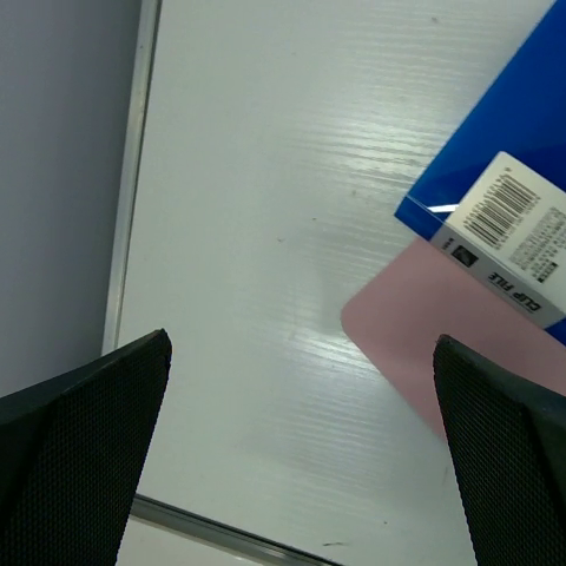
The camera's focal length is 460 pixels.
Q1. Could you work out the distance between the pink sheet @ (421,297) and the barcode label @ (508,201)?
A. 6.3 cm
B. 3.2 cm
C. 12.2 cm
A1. A

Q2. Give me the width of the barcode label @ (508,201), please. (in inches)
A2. 0.8 in

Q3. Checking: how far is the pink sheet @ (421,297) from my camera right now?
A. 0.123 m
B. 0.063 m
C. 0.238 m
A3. C

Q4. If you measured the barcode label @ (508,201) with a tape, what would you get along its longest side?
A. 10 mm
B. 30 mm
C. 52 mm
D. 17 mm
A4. B

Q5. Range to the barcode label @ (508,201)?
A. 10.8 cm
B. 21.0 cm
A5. B

